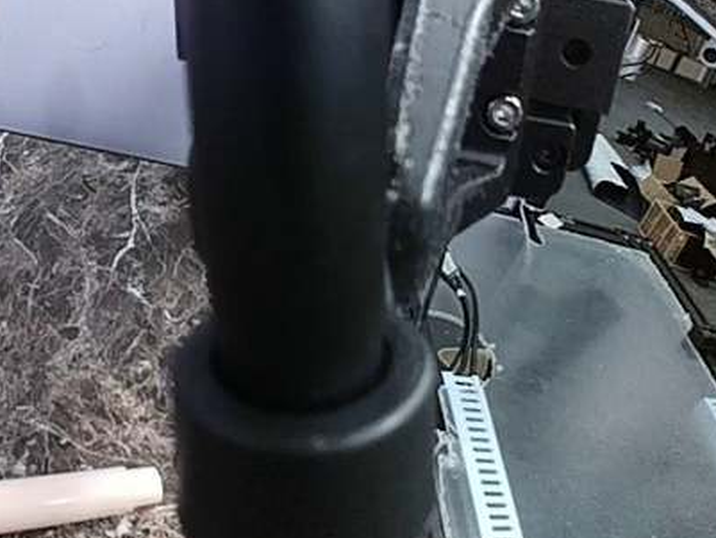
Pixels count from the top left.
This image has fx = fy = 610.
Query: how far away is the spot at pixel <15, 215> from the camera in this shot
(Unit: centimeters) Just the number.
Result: 53.2
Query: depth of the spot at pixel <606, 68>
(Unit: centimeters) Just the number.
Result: 12.5
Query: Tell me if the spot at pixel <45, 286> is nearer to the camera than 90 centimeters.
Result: Yes
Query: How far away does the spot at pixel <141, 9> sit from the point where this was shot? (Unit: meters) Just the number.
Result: 0.638
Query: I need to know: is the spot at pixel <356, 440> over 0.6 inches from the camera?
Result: Yes
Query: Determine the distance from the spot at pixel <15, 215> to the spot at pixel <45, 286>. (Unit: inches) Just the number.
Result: 4.3
